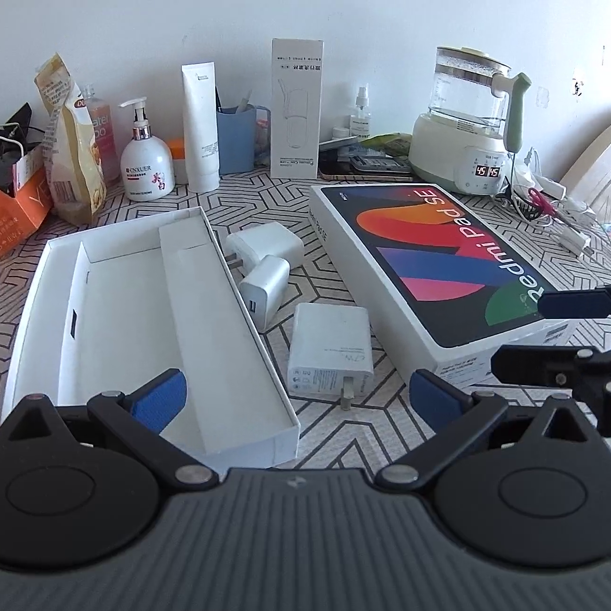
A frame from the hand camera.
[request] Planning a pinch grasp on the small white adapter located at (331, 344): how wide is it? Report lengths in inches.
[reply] About 2.0 inches.
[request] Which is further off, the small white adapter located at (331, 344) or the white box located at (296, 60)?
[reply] That would be the white box.
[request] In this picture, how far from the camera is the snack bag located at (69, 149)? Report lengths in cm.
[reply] That's 31.7 centimeters.
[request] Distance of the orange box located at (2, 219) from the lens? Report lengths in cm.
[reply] Roughly 30.9 centimeters from the viewpoint.
